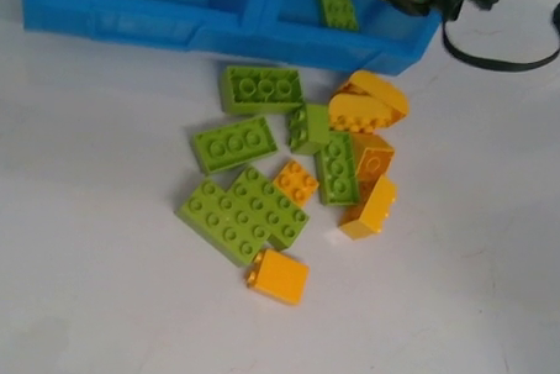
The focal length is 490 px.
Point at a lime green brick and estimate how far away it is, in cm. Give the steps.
Location: (253, 89)
Edge pixels: (261, 68), (261, 111)
Apparent span = 111 - 68 = 43 px
Actual span ~ 3.5 cm
Distance from the camera = focal length * actual span / apparent span = 490 * 3.5 / 43 = 39.9 cm
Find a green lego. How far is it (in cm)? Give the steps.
Location: (228, 147)
Edge pixels: (227, 126), (240, 163)
Apparent span = sqrt((240 - 227)**2 + (163 - 126)**2) = 39 px
Actual span ~ 3.1 cm
Distance from the camera = focal length * actual span / apparent span = 490 * 3.1 / 39 = 38.9 cm
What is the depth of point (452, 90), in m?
0.493
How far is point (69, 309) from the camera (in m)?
0.317
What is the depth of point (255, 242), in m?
0.358
